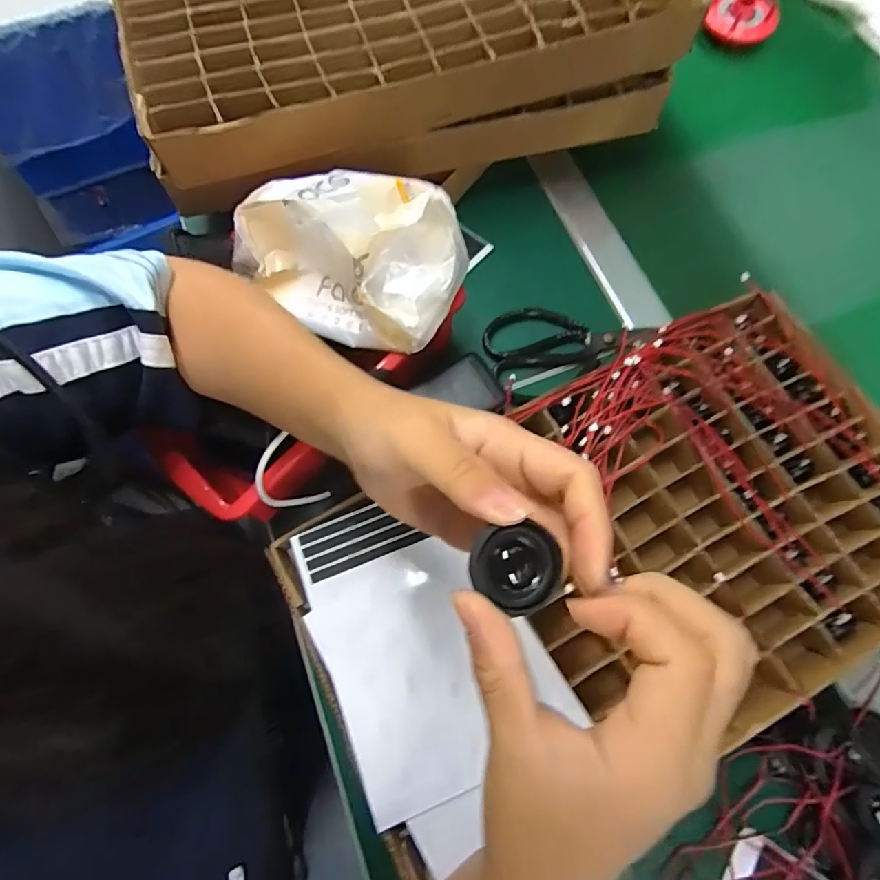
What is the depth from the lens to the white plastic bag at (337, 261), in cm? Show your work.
Opposite edges: (233, 261), (468, 261)
True span parallel to the image plane ≈ 16.5 cm
Span in pixels = 468 − 233 = 235 px
Focal length ≈ 510 px
Distance = focal length × true span / span in pixels = 510 × 16.5 / 235 = 35.8 cm
